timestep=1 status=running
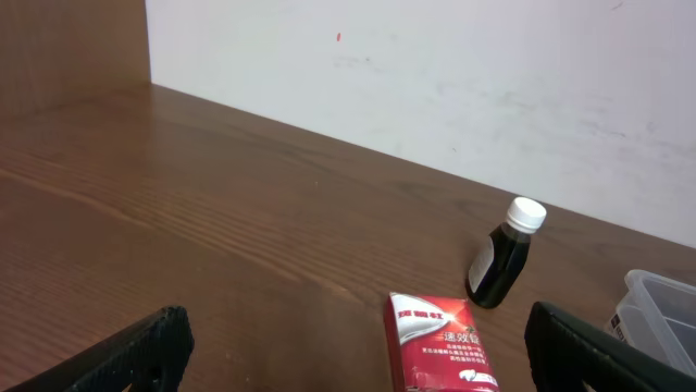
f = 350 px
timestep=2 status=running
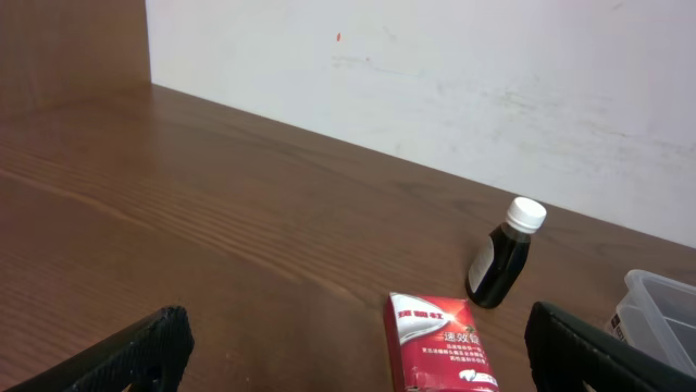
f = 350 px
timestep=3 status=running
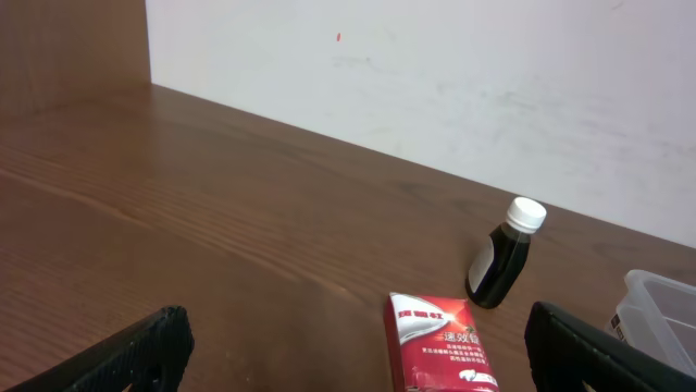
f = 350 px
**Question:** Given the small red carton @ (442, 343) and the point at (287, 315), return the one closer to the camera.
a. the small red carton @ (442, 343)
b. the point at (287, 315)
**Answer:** a. the small red carton @ (442, 343)

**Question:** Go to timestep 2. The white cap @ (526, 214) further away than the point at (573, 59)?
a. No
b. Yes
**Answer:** a. No

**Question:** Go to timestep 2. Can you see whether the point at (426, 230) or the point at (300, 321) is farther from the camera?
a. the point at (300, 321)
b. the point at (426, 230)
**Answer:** b. the point at (426, 230)

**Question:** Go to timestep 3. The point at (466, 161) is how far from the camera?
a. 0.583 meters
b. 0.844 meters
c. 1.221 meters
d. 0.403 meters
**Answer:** a. 0.583 meters

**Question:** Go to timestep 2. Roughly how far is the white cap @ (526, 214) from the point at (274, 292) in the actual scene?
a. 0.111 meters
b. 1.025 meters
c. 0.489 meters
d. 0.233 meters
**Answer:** d. 0.233 meters

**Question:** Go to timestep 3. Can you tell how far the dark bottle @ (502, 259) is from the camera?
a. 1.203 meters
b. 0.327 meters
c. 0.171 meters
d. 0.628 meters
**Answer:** b. 0.327 meters

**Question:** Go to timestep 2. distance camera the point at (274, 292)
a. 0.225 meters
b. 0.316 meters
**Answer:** b. 0.316 meters

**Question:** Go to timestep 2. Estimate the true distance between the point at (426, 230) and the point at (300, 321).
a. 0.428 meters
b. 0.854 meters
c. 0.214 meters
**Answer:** c. 0.214 meters

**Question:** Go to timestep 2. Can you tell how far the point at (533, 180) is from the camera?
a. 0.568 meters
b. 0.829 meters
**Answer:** a. 0.568 meters

